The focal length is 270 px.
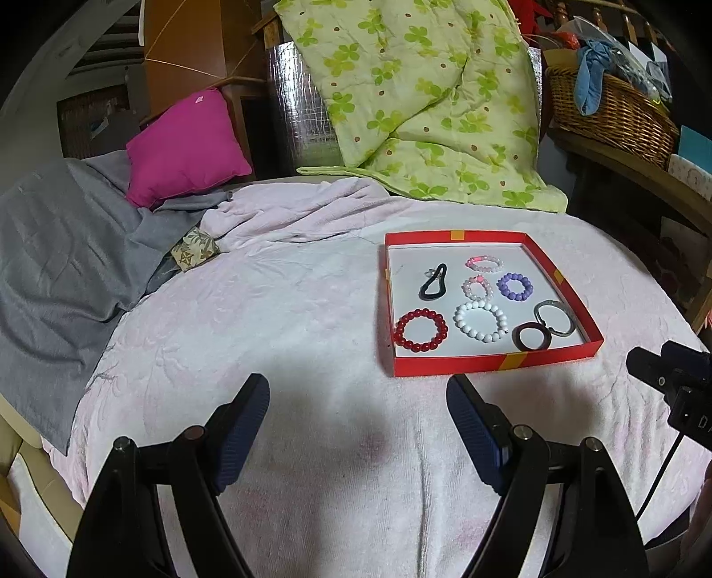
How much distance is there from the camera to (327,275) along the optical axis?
1.359 ft

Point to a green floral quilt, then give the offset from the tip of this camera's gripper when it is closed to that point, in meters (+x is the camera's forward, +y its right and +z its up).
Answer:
(427, 102), offset (0.544, 0.230, 0.680)

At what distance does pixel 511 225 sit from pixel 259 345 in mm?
555

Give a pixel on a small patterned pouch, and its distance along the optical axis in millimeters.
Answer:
(196, 254), 524 millimeters

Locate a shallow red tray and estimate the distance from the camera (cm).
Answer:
[490, 363], 24.1 cm

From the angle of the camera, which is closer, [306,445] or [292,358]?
[306,445]

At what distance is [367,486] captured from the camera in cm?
18.7

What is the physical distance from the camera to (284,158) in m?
0.932

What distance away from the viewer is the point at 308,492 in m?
0.185

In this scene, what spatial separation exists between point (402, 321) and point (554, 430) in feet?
0.685

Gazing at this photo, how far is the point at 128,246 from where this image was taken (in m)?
0.474

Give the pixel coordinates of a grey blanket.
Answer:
(58, 249)

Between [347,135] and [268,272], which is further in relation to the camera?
[347,135]

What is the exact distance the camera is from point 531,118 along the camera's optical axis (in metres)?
0.615

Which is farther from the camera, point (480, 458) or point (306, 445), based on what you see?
point (306, 445)

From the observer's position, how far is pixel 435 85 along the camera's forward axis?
24.47 inches

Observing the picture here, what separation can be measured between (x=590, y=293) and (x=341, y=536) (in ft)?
1.546

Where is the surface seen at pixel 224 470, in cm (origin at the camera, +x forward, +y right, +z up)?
(6.4, -4.0, -5.0)

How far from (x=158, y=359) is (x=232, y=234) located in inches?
13.83

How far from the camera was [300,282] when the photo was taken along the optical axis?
1.339 feet

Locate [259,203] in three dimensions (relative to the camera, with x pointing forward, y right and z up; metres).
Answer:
(0.575, -0.224, 0.234)
